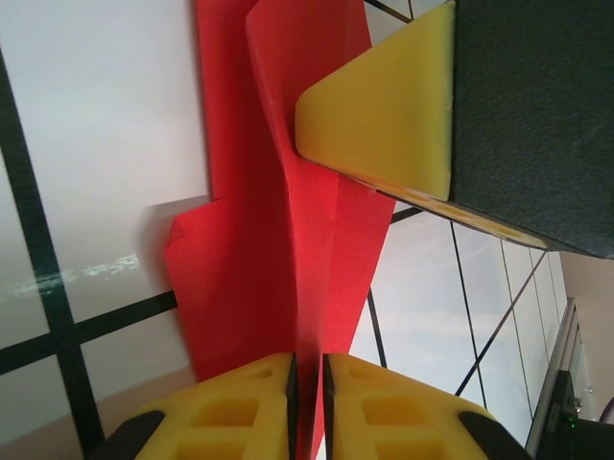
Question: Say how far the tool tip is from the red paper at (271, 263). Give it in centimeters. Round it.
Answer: The fingertips are 3 centimeters from the red paper at (271, 263).

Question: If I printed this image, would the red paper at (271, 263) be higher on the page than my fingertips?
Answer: Yes.

